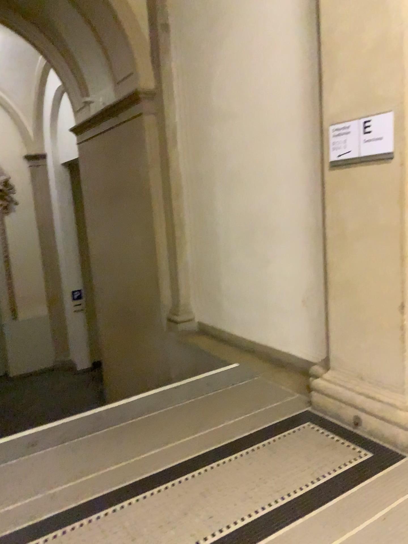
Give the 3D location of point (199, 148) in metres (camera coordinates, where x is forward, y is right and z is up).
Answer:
(4.45, -0.03, 1.16)

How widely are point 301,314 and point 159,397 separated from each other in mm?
1261

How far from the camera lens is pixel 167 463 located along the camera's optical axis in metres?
2.48

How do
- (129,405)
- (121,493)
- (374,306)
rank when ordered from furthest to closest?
(129,405) > (374,306) > (121,493)

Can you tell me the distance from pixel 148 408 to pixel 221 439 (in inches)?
27.8

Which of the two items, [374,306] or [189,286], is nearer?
[374,306]

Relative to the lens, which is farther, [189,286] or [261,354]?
[189,286]

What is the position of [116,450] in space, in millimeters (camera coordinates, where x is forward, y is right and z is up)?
(2652, -507, -1084)

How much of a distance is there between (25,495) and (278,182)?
269 cm

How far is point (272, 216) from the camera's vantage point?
12.2 ft

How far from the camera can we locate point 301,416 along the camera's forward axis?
2.97m

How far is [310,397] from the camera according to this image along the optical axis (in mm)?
3049

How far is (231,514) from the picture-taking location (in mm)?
2061

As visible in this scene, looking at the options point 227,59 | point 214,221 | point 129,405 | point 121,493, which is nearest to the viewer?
point 121,493

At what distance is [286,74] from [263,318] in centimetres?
199

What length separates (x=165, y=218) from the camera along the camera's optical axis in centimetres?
491

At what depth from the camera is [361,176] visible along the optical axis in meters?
2.57

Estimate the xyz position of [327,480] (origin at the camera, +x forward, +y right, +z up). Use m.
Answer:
(2.27, 0.62, -1.08)

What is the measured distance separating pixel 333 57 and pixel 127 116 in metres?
2.73

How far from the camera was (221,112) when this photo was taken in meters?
4.09

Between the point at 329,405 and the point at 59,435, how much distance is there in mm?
1735

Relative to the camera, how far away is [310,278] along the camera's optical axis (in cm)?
343

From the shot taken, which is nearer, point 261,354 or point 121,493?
point 121,493
